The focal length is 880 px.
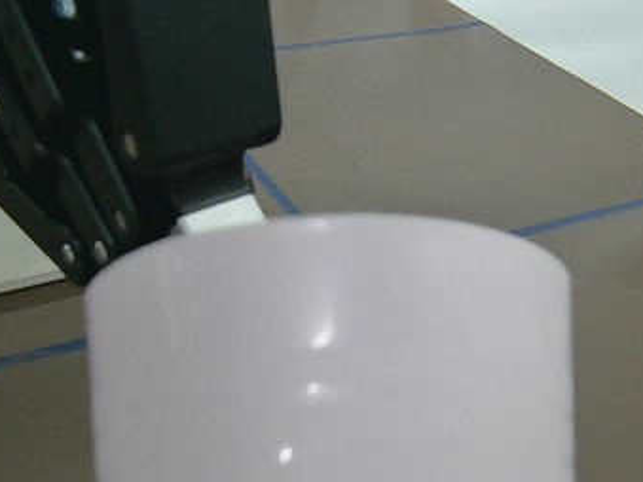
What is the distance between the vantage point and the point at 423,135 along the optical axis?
31.24 inches

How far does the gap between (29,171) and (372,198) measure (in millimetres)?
507

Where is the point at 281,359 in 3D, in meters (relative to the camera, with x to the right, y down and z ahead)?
(-0.005, 0.015, 0.112)

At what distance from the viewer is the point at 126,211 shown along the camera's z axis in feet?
0.575

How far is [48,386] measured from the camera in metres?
0.498

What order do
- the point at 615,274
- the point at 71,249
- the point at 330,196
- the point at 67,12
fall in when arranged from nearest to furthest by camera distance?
1. the point at 67,12
2. the point at 71,249
3. the point at 615,274
4. the point at 330,196

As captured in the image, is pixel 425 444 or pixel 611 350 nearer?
pixel 425 444

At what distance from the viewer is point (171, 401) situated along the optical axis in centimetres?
11.7

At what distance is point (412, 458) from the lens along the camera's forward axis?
0.111m

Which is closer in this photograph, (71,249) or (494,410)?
(494,410)

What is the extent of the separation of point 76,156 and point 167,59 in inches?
1.71

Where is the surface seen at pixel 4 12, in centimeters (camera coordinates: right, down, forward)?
(-6.4, -4.6, 18.2)

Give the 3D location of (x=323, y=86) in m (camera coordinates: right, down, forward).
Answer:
(0.002, -0.152, 0.874)

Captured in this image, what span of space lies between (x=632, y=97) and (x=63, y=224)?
108.1cm

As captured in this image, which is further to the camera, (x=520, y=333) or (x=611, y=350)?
(x=611, y=350)

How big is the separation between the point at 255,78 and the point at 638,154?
69.2cm

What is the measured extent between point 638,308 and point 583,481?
174mm

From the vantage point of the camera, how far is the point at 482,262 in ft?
0.392

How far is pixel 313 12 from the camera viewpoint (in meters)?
1.055

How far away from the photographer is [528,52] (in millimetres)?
992

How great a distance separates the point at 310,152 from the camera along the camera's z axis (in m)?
0.756

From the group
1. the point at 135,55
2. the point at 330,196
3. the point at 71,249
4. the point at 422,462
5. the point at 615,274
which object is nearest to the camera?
the point at 422,462
